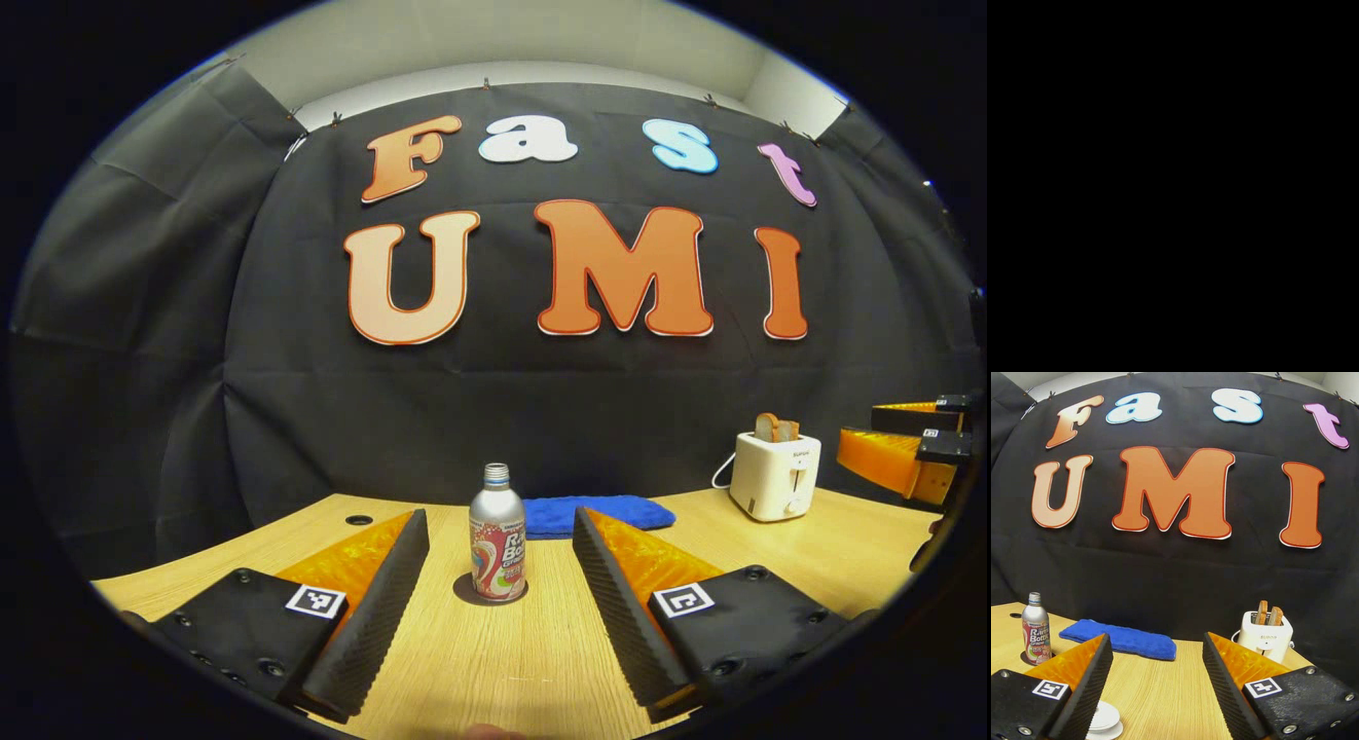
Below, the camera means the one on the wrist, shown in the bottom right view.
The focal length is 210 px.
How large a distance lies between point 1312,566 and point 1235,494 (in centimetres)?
34.7

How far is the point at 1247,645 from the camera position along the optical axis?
0.381 m

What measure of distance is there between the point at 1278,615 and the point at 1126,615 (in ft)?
1.543

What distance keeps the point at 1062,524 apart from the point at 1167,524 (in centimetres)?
38.7

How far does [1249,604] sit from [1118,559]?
44.1cm

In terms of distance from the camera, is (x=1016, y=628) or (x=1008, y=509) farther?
(x=1008, y=509)

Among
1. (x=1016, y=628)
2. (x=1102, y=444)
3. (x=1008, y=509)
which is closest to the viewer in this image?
(x=1016, y=628)

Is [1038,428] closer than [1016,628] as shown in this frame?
No

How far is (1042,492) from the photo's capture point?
64.2 centimetres

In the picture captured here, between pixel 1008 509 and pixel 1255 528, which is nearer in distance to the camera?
pixel 1255 528

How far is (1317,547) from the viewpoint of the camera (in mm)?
514

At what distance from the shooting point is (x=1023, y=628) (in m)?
0.317

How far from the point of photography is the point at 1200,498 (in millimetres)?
556

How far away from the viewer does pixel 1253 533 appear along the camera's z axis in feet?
1.793

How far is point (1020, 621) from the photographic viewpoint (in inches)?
20.72

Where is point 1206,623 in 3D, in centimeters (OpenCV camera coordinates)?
(10.5, 24.1, 60.8)

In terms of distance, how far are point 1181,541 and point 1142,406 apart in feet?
2.085

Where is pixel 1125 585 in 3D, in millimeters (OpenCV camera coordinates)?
(-158, 108, 627)

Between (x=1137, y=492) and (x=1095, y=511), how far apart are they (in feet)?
0.532

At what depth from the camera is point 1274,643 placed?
13.84 inches

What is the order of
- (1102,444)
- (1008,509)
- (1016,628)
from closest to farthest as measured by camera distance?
1. (1016,628)
2. (1102,444)
3. (1008,509)

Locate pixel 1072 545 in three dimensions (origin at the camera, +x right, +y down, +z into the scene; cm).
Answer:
(-35.6, -3.9, 63.9)

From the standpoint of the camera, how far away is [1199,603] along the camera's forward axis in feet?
1.974
